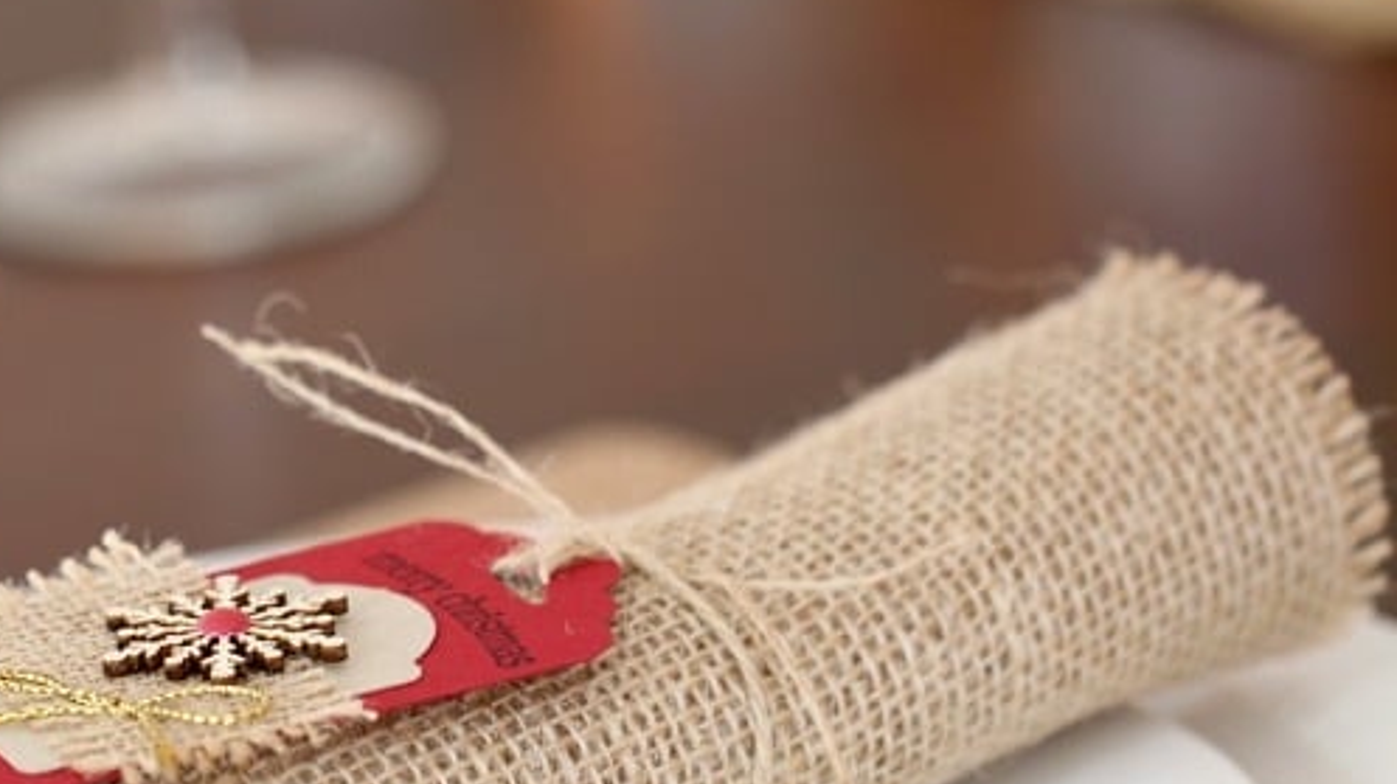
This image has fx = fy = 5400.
Find the distance between the gold snowflake ornament at pixel (223, 633) and the red gift tag at pixel (380, 594).
2.2 centimetres

Find the distance between the gold snowflake ornament at pixel (223, 633) and the camera.
60.0 centimetres

How far is point (1018, 406) from where the picture was taken?
65.1 centimetres

Taking depth into account, what's the distance between point (127, 703) and the twine bow at pixel (569, 543)?
6.0 centimetres

